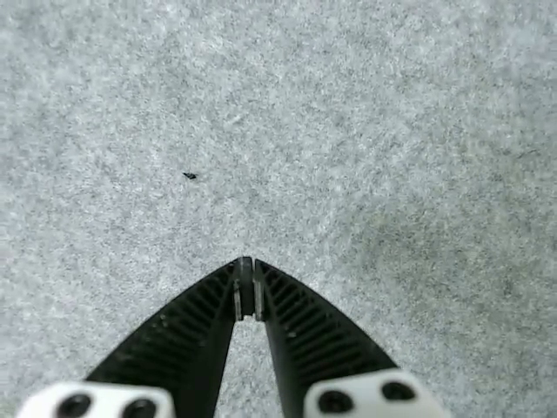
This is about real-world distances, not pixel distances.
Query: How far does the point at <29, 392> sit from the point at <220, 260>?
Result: 135 millimetres.
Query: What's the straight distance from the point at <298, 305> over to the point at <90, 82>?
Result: 172 millimetres.
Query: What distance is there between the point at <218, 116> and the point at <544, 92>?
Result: 163 millimetres.
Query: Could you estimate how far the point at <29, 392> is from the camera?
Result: 224 millimetres.
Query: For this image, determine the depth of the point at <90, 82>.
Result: 210 millimetres.
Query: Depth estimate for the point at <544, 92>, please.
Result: 195 millimetres.
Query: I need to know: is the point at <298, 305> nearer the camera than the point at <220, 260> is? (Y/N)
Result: Y.
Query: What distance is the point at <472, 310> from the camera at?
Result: 203 millimetres.
